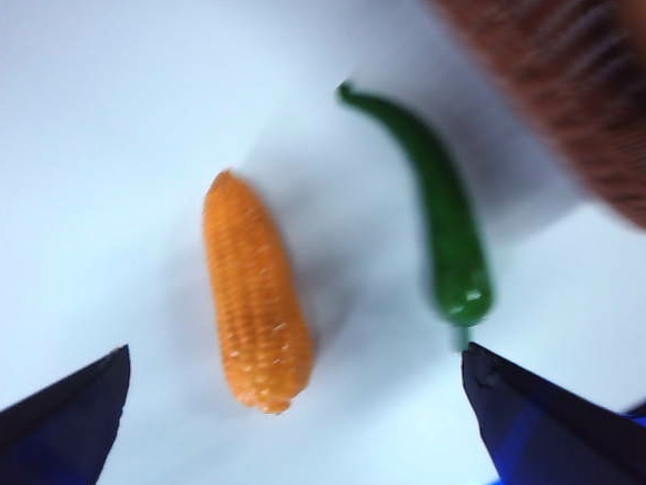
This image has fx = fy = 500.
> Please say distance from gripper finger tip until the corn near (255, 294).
approximately 0.126 m
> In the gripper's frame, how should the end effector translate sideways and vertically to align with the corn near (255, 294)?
left 0.022 m; down 0.034 m
